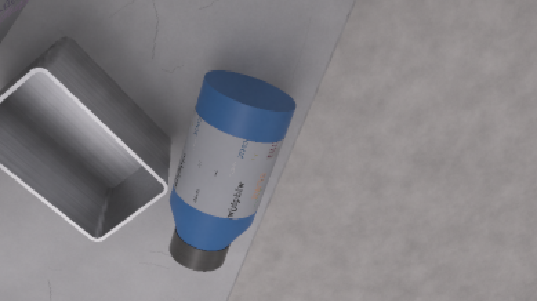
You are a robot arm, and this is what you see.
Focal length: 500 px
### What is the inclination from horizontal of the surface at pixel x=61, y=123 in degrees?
0°

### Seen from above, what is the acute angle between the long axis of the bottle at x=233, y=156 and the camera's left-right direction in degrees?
71°

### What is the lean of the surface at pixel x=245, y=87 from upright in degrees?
0°

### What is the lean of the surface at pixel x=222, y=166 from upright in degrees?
75°

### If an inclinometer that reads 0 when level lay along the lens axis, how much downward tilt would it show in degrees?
63°

